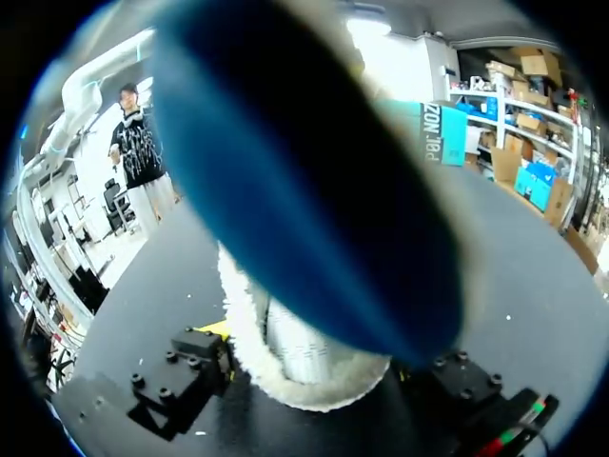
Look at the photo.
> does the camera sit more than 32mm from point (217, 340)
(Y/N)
Y
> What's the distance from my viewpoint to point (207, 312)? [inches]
It's roughly 5.0in from the lens.
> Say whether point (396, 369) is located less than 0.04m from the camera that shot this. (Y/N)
N
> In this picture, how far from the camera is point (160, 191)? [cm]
Depth: 136.8cm.
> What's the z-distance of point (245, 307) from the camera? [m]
Estimated at 0.073m.
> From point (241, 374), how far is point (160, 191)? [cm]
roughly 196.9cm
